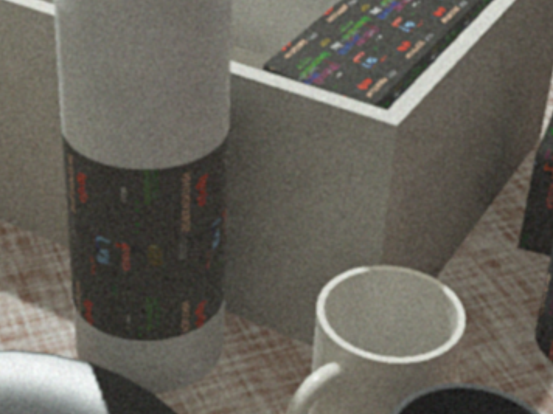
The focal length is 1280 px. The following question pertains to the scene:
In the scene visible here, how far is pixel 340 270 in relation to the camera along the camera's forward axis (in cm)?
72.7

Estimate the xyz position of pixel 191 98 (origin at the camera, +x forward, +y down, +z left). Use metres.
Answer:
(0.626, -0.053, 0.041)

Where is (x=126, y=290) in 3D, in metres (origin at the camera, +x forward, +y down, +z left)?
(0.687, 0.045, 0.080)

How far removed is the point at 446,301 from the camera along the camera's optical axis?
2.198ft

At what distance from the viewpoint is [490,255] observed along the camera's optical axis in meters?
0.850

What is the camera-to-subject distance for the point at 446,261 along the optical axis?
32.98 inches

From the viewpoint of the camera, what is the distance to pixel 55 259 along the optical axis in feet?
2.711

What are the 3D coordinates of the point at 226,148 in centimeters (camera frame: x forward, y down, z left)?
(67.3, -3.1, 2.7)

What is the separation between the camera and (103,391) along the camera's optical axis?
71.0 cm

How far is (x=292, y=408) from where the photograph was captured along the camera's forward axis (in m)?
0.627

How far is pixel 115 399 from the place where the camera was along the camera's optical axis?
0.706 meters

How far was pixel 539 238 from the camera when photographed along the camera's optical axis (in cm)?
84.6
